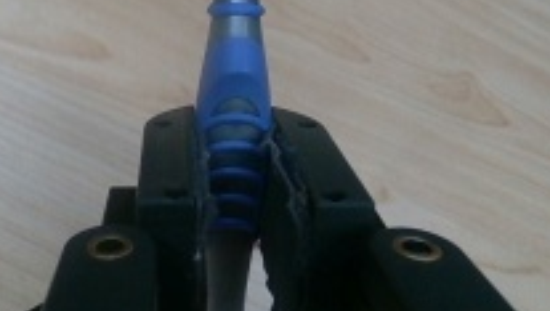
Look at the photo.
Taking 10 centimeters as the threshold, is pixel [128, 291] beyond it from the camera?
Nope.
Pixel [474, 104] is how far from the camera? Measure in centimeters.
Approx. 27.0 centimeters.
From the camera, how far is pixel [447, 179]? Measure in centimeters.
Approx. 24.4 centimeters.
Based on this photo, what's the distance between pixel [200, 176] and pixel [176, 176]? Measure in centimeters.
Approx. 0.6 centimeters.
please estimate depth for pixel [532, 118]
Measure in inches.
Approx. 11.0 inches.
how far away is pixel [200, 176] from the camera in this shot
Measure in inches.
Approx. 3.4 inches.
